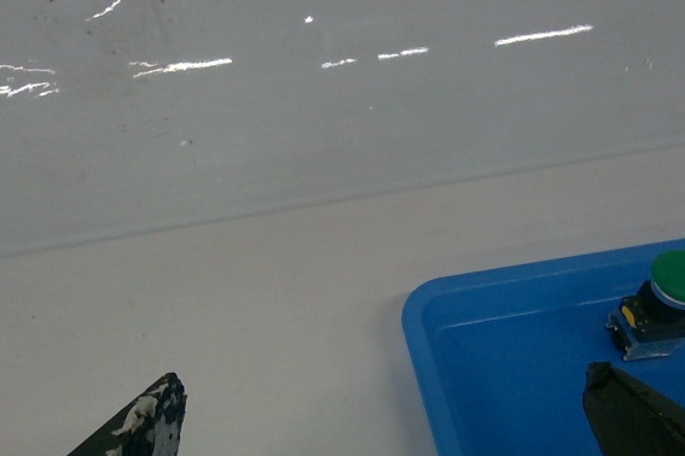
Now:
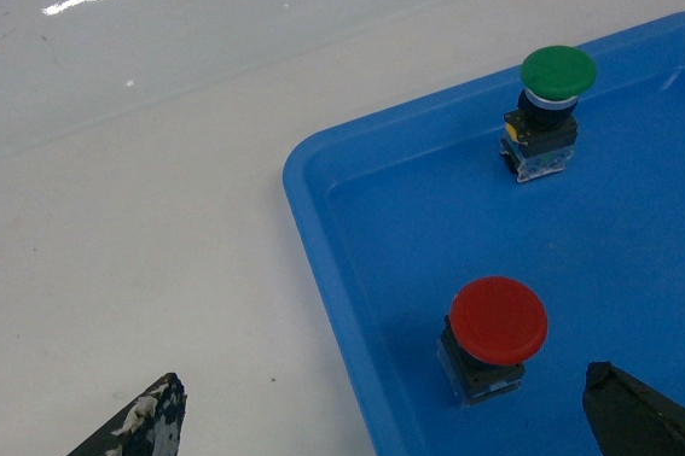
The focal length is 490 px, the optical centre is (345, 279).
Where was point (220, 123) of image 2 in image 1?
[332, 242]
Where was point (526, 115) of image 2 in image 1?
[643, 302]
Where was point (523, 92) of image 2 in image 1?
[647, 283]
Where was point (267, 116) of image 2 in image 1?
[378, 244]
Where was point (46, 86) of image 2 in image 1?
[178, 180]
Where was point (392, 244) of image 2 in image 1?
[497, 400]
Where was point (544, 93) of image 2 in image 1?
[672, 293]
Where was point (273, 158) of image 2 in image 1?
[383, 287]
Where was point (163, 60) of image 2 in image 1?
[287, 174]
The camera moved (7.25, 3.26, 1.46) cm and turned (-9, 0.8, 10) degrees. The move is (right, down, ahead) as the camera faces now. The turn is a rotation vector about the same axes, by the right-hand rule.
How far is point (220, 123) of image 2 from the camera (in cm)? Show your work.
In image 1: (332, 242)
Lens distortion: small
Corrected for the turn = (332, 242) rotated by (9, -0.8, -10) degrees = (312, 167)
Parallax in x = 312 - 220 = 92 px
Pixels from centre = 312 - 345 = -33 px
Depth = (focal length · move right - pixels from centre · move ahead) / parallax = (490 · 7.25 - (-33) · 1.46) / 92 = (3552.5 - (-48.18)) / 92 = 3600.68 / 92 = 39.1 cm
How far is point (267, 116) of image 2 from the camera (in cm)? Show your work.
In image 1: (378, 244)
Lens distortion: small
Corrected for the turn = (378, 244) rotated by (9, -0.8, -10) degrees = (358, 161)
Parallax in x = 358 - 267 = 91 px
Pixels from centre = 358 - 345 = 13 px
Depth = (focal length · move right - pixels from centre · move ahead) / parallax = (490 · 7.25 - 13 · 1.46) / 91 = (3552.5 - 18.98) / 91 = 3533.52 / 91 = 38.8 cm
